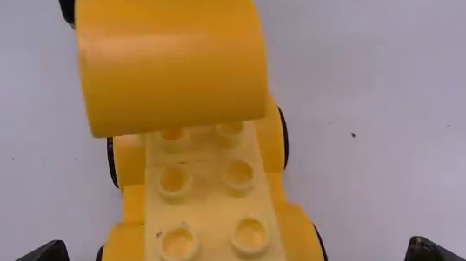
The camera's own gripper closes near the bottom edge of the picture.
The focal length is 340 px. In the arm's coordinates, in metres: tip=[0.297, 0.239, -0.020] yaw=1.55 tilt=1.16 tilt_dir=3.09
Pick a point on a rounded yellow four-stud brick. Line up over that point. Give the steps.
Rounded yellow four-stud brick: pixel (169, 51)
Spot straight below the gripper: (238, 257)
Error right in the image ~ -0.015 m
Error up in the image ~ 0.014 m
Image right, in the arm's axes = (cos(yaw), sin(yaw)) = (cos(1.55), sin(1.55)) = (0.021, 1.000)
Image up, in the arm's axes = (-sin(yaw), cos(yaw)) = (-1.000, 0.021)
Move = error right * image right + error up * image up = -0.015 * (0.021, 1.000) + 0.014 * (-1.000, 0.021) = (-0.014, -0.015) m
Goal = tip + move = (0.297, 0.239) + (-0.014, -0.015) = (0.283, 0.224) m
Distance to move = sqrt((-0.014)**2 + (-0.015)**2) = 0.021 m
Lined up before moving (within 0.02 m)? 0.021 >= 0.02, so no
